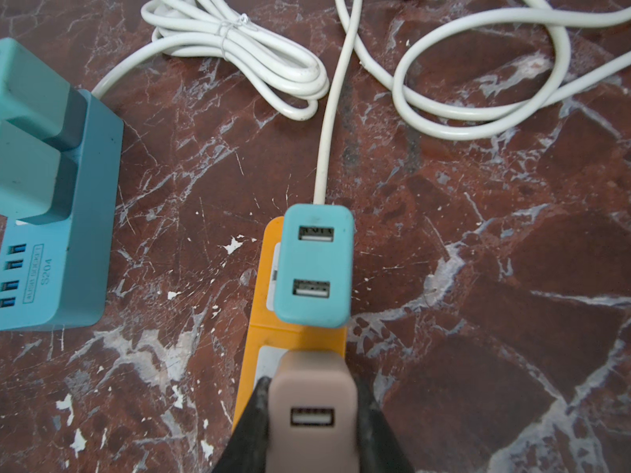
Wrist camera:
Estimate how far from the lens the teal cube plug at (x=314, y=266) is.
9.1 centimetres
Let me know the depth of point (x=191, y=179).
19.9 centimetres
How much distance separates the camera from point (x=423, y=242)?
16.7 centimetres
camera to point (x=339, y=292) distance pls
8.9 centimetres
